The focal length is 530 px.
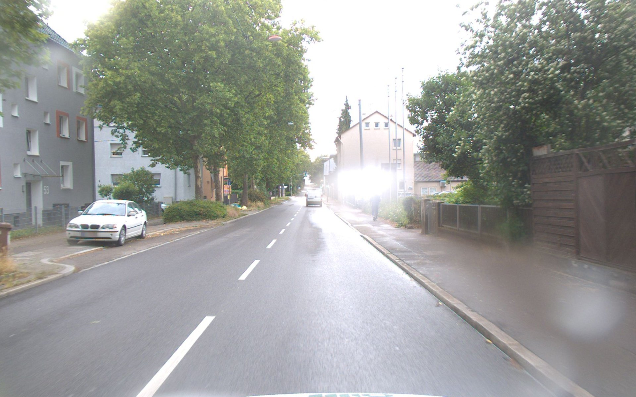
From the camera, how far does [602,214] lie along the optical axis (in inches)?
331

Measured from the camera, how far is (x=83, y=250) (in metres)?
15.7

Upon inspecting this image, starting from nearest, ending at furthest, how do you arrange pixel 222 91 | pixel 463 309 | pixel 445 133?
pixel 463 309 < pixel 445 133 < pixel 222 91

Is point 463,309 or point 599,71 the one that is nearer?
point 463,309

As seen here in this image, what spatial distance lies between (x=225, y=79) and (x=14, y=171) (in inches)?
441

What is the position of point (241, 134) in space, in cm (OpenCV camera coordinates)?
(-557, -394, 3652)

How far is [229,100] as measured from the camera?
26.9 m

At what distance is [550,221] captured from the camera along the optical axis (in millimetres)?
10146

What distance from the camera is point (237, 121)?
35.4 meters

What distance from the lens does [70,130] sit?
31.9 m

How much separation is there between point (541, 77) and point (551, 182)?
6.49ft

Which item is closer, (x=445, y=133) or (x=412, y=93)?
(x=445, y=133)

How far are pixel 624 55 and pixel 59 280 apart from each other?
37.9 ft

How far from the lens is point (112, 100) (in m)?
26.3

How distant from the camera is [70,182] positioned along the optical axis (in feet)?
105

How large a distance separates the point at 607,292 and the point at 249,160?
42.0 metres

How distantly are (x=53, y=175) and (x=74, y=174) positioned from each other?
8.98 ft

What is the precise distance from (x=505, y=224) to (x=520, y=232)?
0.78 m

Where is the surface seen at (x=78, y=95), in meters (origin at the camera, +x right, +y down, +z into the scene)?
(-15.21, -5.93, 33.27)

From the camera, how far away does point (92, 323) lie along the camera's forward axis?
6396mm

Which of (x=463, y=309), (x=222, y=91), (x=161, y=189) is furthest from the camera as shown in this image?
(x=161, y=189)

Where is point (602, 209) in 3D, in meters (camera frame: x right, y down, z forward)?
(4.36, 0.22, 8.37)

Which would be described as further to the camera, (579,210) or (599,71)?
(599,71)
